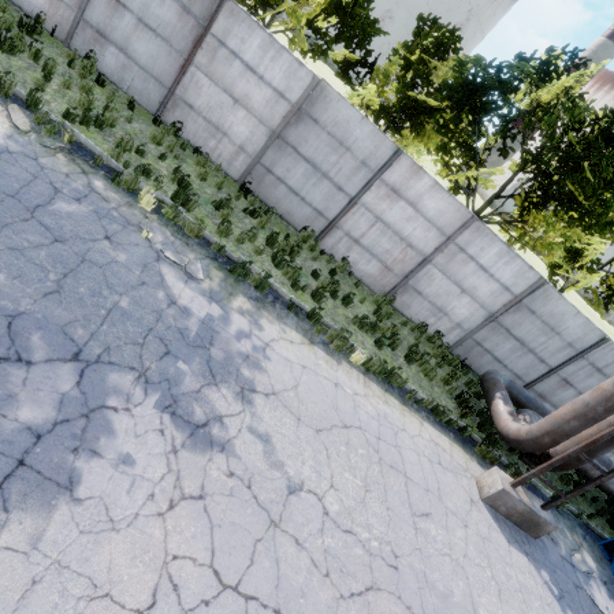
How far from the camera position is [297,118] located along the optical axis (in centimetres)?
1147

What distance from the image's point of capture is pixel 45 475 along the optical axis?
178 inches

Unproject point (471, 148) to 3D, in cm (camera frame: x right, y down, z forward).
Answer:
(533, -520, 1407)

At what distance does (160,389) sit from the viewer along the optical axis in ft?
20.2

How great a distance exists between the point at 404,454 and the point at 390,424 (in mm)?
659

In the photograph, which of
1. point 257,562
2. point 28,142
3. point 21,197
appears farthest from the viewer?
point 28,142

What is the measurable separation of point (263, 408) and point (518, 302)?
970 centimetres

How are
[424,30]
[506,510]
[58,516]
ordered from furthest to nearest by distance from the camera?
[424,30], [506,510], [58,516]

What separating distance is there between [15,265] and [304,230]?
8.43 m

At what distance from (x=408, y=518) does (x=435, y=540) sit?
65 centimetres

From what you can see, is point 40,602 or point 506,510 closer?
point 40,602

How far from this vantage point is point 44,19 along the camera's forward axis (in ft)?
35.1

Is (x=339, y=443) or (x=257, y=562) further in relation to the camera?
(x=339, y=443)

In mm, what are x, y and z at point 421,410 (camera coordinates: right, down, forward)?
(2761, 2469, 10916)

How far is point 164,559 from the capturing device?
481 cm

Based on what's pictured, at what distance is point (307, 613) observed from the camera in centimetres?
554

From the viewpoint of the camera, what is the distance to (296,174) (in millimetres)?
12278

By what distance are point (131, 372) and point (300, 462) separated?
2946 millimetres

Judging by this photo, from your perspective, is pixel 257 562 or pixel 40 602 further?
pixel 257 562

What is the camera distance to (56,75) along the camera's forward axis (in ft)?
32.0

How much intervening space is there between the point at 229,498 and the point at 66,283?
147 inches

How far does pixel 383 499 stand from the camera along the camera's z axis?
7.84 metres

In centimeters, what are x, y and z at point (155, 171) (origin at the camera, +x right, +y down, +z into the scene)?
(-355, -318, 989)
